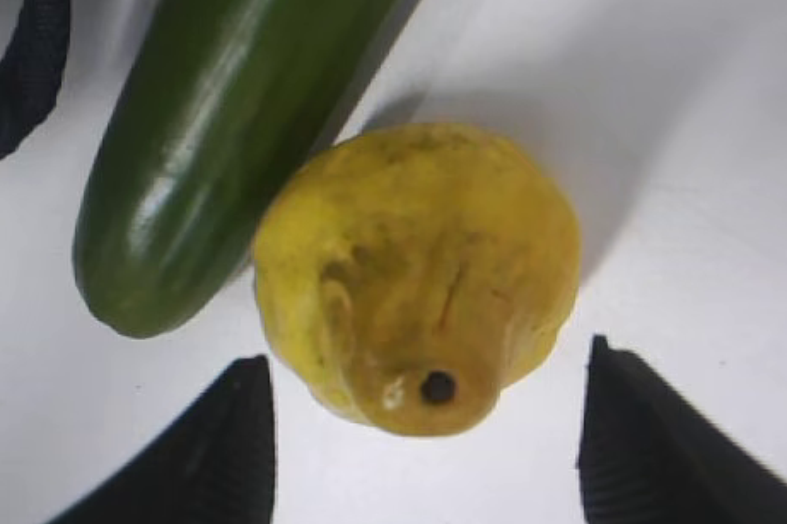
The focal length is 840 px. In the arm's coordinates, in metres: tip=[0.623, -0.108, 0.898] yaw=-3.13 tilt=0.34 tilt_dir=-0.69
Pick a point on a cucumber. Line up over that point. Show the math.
Cucumber: pixel (255, 72)
Going straight down, the gripper lands at: (452, 363)
Offset right in the image ≈ -0.055 m
Offset up in the image ≈ 0.046 m
Image right, in the arm's axes = (cos(yaw), sin(yaw)) = (cos(-3.13), sin(-3.13)) = (-1.000, -0.012)
Image up, in the arm's axes = (-sin(yaw), cos(yaw)) = (0.012, -1.000)
Move = offset right × image right + offset up × image up = -0.055 × (-1.000, -0.012) + 0.046 × (0.012, -1.000) = (0.056, -0.045) m
Goal = tip + move = (0.623, -0.108) + (0.056, -0.045) = (0.679, -0.153) m
Length of the move = √(0.056² + (-0.045)²) = 0.072 m
Lined up already (within 0.02 m)? 0.072 ≥ 0.02, so no
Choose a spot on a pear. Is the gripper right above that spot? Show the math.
Pear: pixel (420, 277)
Going straight down, the gripper lands at: (452, 363)
Offset right in the image ≈ -0.009 m
Offset up in the image ≈ 0.010 m
Image right, in the arm's axes = (cos(yaw), sin(yaw)) = (cos(-3.13), sin(-3.13)) = (-1.000, -0.012)
Image up, in the arm's axes = (-sin(yaw), cos(yaw)) = (0.012, -1.000)
Move = offset right × image right + offset up × image up = -0.009 × (-1.000, -0.012) + 0.010 × (0.012, -1.000) = (0.009, -0.010) m
Goal = tip + move = (0.623, -0.108) + (0.009, -0.010) = (0.632, -0.118) m
Length of the move = √(0.009² + (-0.010)²) = 0.013 m
Lined up (within 0.02 m)? 0.013 < 0.02, so yes
